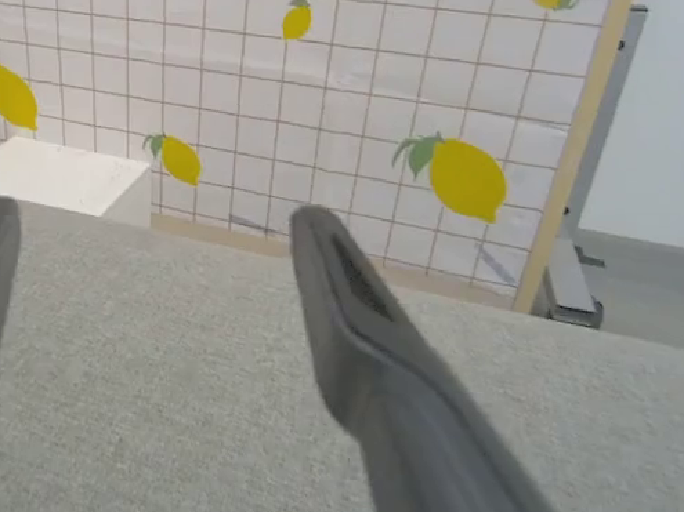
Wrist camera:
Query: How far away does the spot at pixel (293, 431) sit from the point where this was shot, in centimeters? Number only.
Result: 24.0
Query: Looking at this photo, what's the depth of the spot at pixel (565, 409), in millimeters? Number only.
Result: 282
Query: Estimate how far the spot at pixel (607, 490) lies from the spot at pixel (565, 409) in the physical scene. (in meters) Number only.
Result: 0.036
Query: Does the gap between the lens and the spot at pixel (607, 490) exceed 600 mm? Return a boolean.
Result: False
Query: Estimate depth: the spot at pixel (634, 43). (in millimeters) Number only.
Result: 883
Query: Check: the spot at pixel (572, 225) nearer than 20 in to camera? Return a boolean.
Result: False
